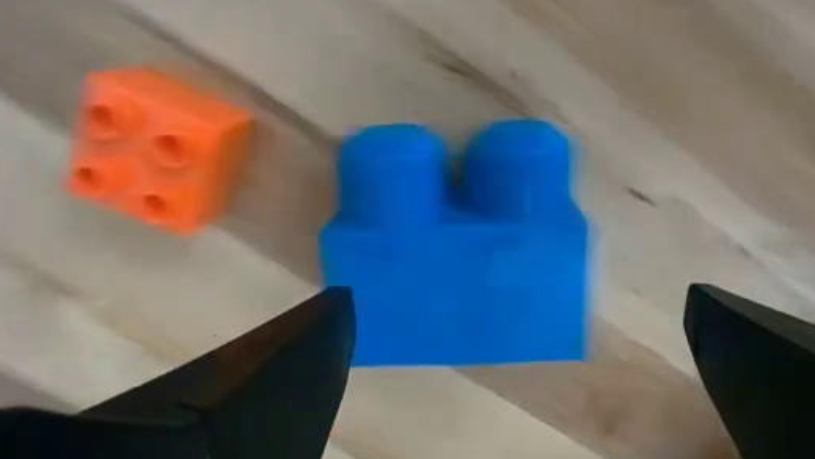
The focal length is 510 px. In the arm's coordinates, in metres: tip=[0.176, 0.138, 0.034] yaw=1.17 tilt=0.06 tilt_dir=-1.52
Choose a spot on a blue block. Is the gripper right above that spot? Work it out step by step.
Blue block: pixel (456, 266)
Where the gripper would land: (523, 265)
Gap right in the image ~ -0.017 m
Gap up in the image ~ 0.001 m
Image right, in the arm's axes = (cos(yaw), sin(yaw)) = (cos(1.17), sin(1.17)) = (0.390, 0.921)
Image up, in the arm's axes = (-sin(yaw), cos(yaw)) = (-0.921, 0.390)
Move = gap right * image right + gap up * image up = -0.017 * (0.390, 0.921) + 0.001 * (-0.921, 0.390) = (-0.008, -0.015) m
New position = tip + move = (0.176, 0.138) + (-0.008, -0.015) = (0.168, 0.123) m
Distance to move = sqrt((-0.008)**2 + (-0.015)**2) = 0.017 m
Lined up (within 0.02 m)? 0.017 < 0.02, so yes
